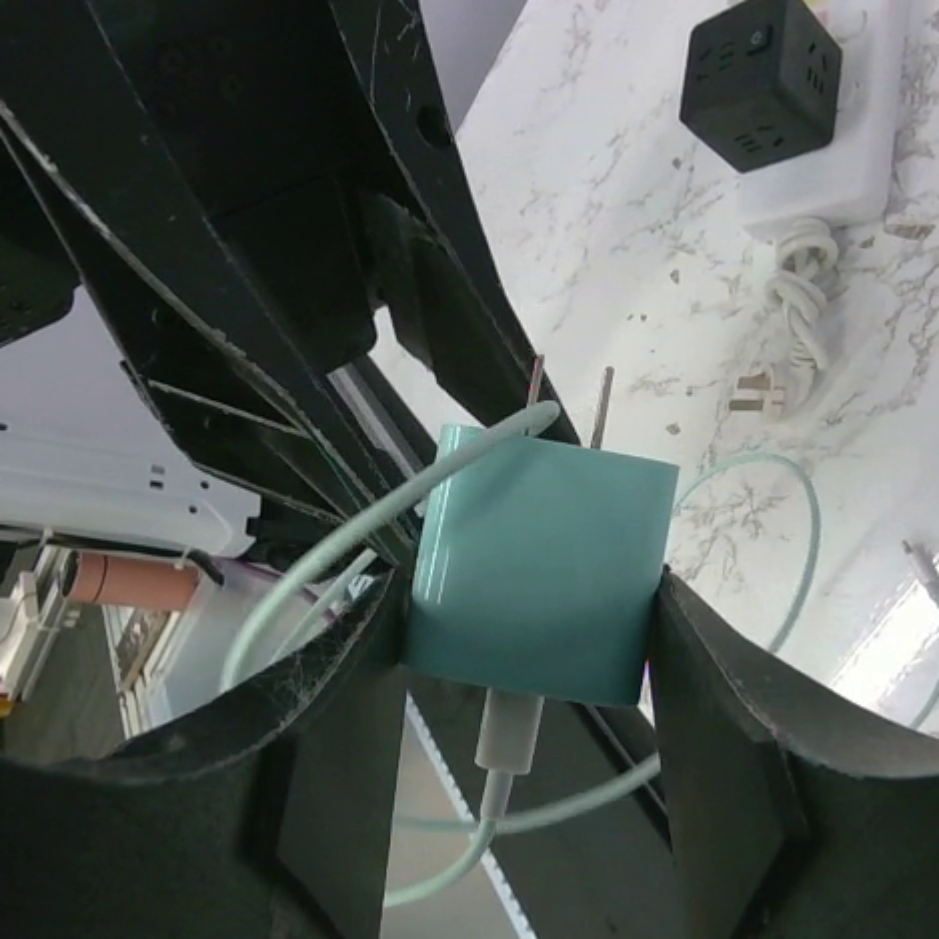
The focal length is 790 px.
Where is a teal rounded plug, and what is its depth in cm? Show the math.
Pixel: (547, 535)
Edges: (517, 690), (561, 444)
Size in pixels = sqrt((561 - 517)**2 + (690 - 444)**2) = 250 px
Physical size ~ 4.1 cm
Depth = focal length * physical size / size in pixels = 790 * 4.1 / 250 = 13.0 cm
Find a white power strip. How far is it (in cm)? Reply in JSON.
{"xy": [835, 185], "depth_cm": 40.8}
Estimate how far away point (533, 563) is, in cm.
12.8
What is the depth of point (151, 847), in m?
0.050
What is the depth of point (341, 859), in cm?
9.0
